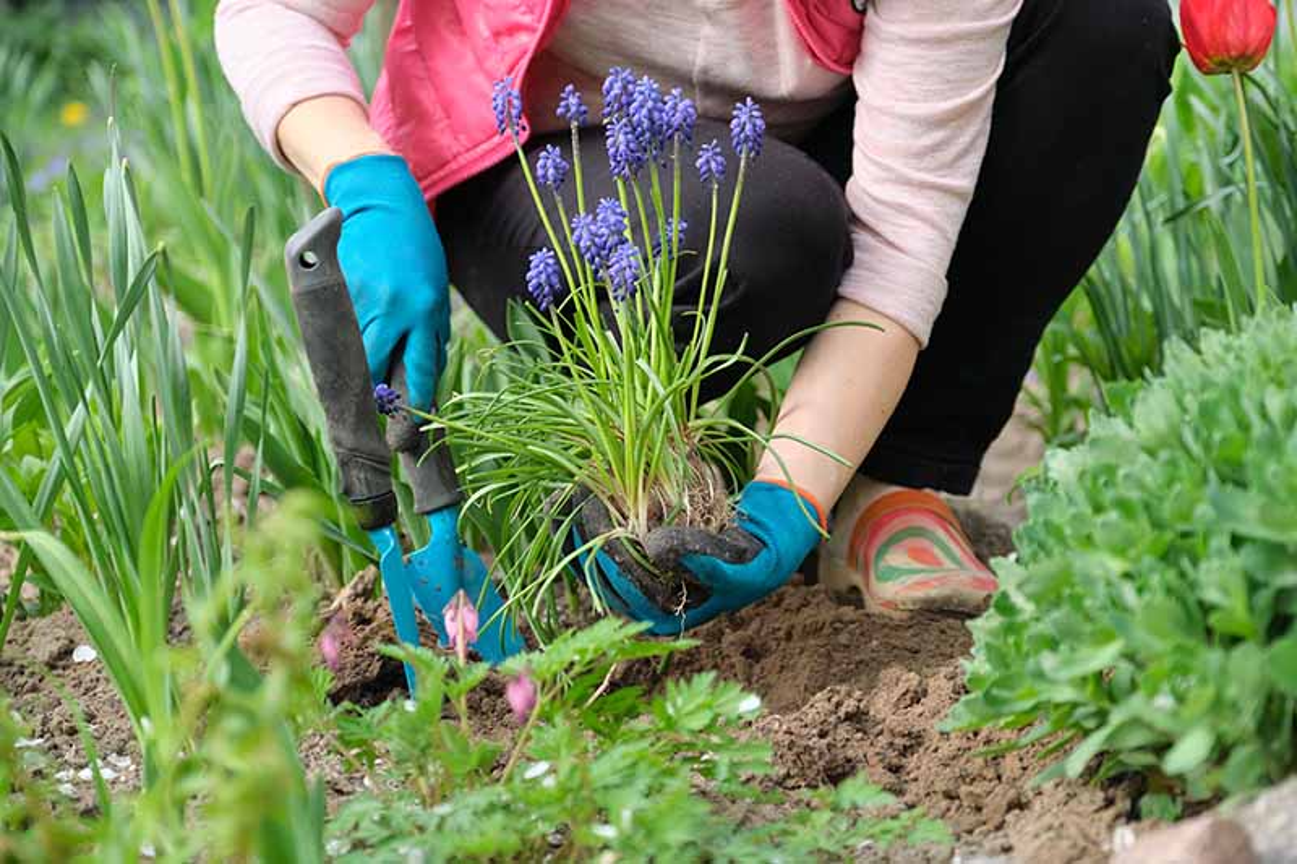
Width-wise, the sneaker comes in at 0.4ft.
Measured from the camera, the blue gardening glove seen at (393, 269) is 4.2ft away.
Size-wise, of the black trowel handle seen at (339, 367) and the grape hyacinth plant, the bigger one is the grape hyacinth plant.
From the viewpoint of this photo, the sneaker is 4.8ft away.
